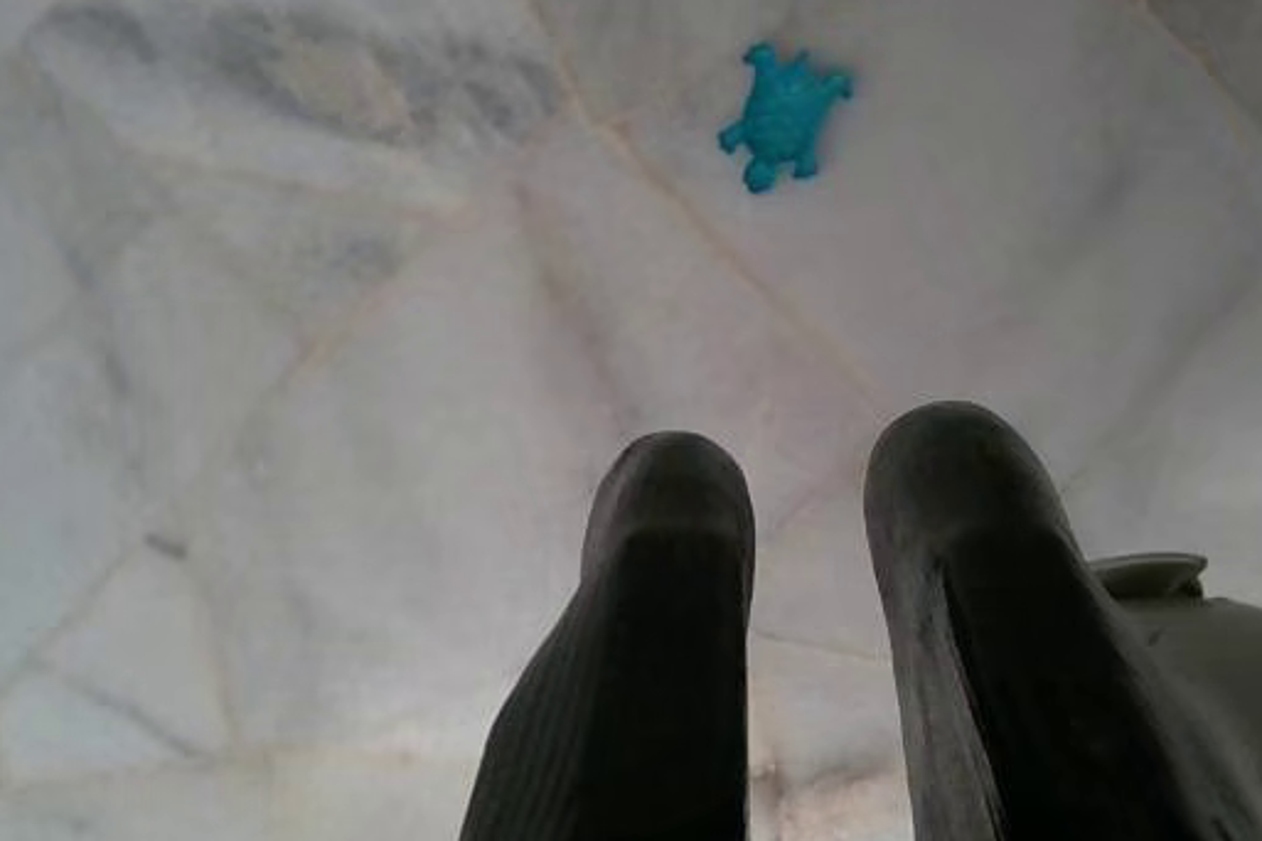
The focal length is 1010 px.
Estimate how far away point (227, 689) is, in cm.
71.8
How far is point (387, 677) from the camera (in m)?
0.701
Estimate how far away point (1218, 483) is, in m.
0.631
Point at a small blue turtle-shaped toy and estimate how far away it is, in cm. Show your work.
Position in the image: (793, 97)
Edges: (749, 188), (807, 55)
Apparent size = √((807 - 749)² + (188 - 55)²) = 145 px
Real size ≈ 9.2 cm
Depth = focal length × real size / apparent size = 1010 × 9.2 / 145 = 64.1 cm
